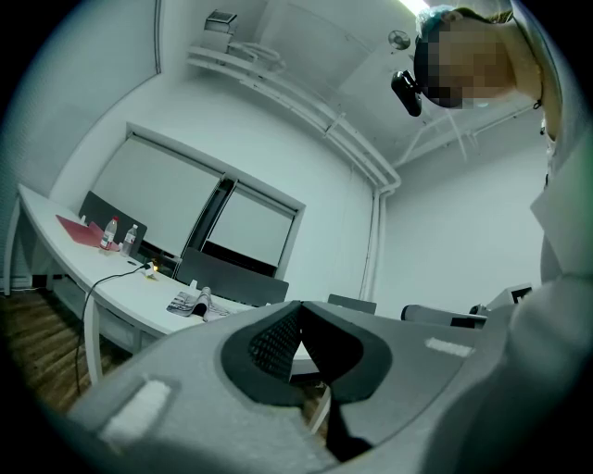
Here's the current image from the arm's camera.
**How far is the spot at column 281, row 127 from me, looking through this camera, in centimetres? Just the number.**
137.9

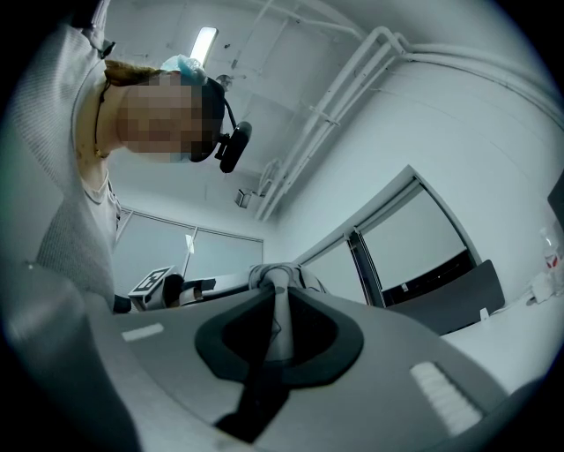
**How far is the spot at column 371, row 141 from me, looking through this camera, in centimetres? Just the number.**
99.7

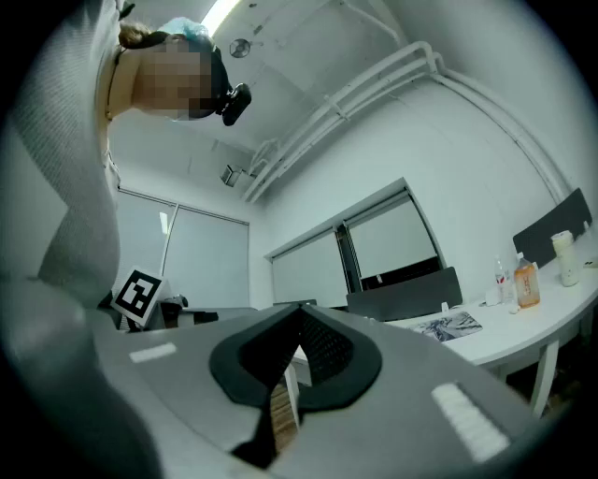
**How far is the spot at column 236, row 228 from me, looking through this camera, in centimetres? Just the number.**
209.3

